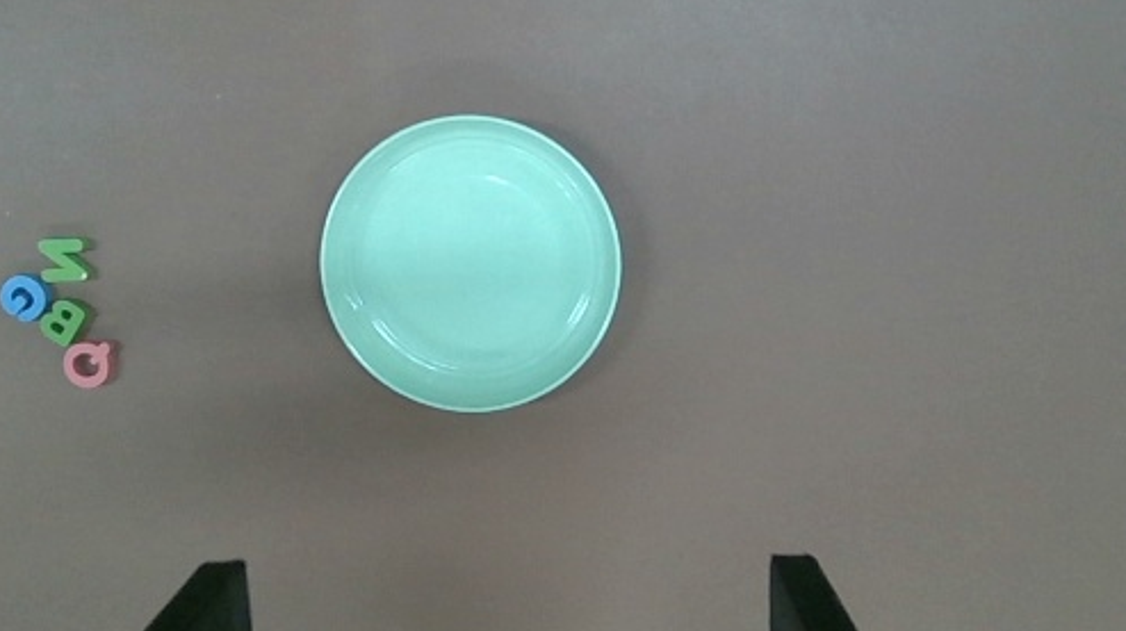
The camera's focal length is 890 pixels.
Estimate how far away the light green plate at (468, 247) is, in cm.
59.6
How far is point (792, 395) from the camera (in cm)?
61.7
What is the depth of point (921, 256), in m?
0.602
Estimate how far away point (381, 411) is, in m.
0.624
